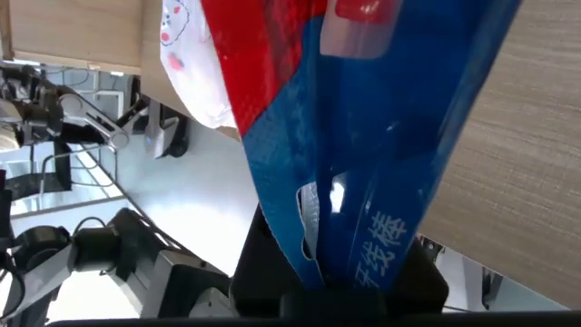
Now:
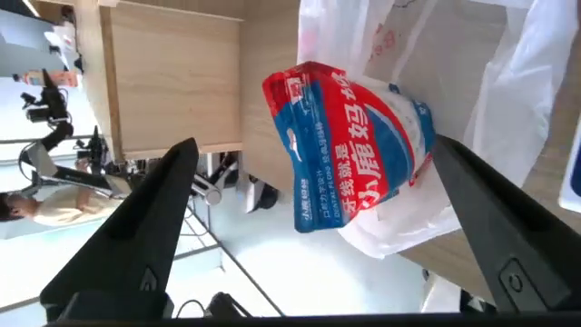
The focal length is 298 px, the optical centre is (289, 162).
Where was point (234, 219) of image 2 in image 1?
[143, 170]
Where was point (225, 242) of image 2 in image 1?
[132, 194]
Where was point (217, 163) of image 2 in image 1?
[127, 107]
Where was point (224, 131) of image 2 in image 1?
[124, 53]
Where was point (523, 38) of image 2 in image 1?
out of view
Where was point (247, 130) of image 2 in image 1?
[145, 54]
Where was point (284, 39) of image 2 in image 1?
out of view
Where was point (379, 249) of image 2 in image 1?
[211, 121]
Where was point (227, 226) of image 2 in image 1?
[135, 178]
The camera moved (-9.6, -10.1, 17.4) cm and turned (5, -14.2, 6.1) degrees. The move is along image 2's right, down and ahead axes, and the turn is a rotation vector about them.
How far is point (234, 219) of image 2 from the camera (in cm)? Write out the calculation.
Match in image 1: (143, 170)
Lens distortion: small
With the camera's turn undone = (143, 170) rotated by (-5, 14.2, -6.1) degrees = (228, 205)
Parallax in y = 205 - 219 = -14 px
Pixels from centre = 205 - 162 = 43 px
Depth = (focal length * move down - pixels from centre * move ahead) / parallax = (298 * (-10.1) - 43 * 17.4) / (-14) = (-3009.8 - 748.2) / (-14) = -3758 / (-14) = 268.4 cm
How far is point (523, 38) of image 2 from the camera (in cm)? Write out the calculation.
Match in image 1: out of view, so can't triangulate
Estimated depth ~ 19.9 cm
